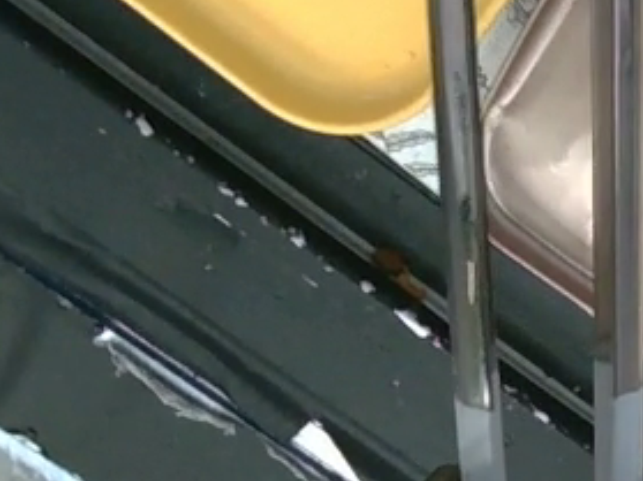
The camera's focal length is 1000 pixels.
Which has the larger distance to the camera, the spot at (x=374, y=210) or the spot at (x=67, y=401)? The spot at (x=67, y=401).
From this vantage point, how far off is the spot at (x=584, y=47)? About 0.239 m.
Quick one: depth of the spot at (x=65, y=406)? About 0.330 m.
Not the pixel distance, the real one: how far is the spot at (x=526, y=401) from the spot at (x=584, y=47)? About 0.101 m.
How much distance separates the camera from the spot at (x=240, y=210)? About 0.289 m.
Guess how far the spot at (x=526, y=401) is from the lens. About 0.279 m.
